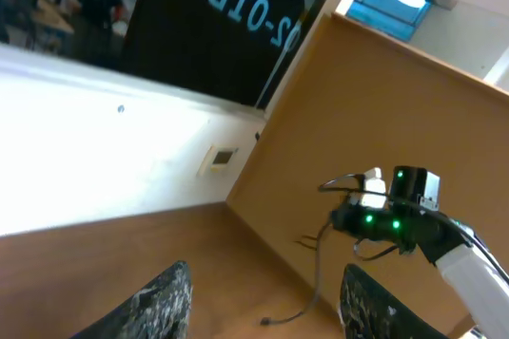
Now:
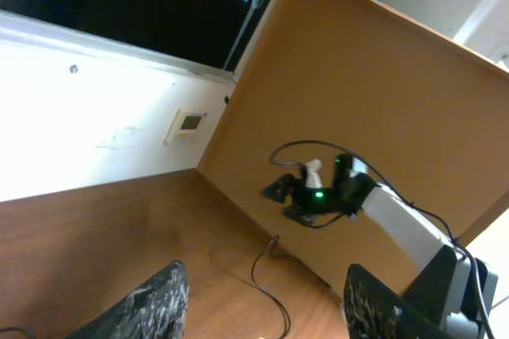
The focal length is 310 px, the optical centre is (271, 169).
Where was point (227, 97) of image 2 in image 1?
[258, 134]
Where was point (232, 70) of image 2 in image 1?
[263, 108]
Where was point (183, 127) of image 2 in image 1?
[215, 162]
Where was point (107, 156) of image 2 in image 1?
[143, 188]
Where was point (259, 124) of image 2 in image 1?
[288, 160]
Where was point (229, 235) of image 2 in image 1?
[255, 271]
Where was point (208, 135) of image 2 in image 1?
[238, 170]
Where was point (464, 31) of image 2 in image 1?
[498, 68]
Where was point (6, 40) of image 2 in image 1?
[67, 84]
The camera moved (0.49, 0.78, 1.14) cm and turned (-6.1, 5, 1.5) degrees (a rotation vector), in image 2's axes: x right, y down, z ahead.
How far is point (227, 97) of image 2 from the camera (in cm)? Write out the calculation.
Same point in image 1: (258, 134)
Lens distortion: small
Corrected for the turn = (258, 134) rotated by (6.1, -5, -1.5) degrees = (229, 100)
Disparity in y = 100 - 97 = 3 px, too small to triangulate
Depth by eye ≈ 109.6 cm
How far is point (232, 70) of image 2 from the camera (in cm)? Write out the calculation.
Same point in image 1: (263, 108)
Lens distortion: small
Corrected for the turn = (263, 108) rotated by (6.1, -5, -1.5) degrees = (233, 73)
Disparity in y = 73 - 70 = 3 px, too small to triangulate
Depth by eye ≈ 110.2 cm
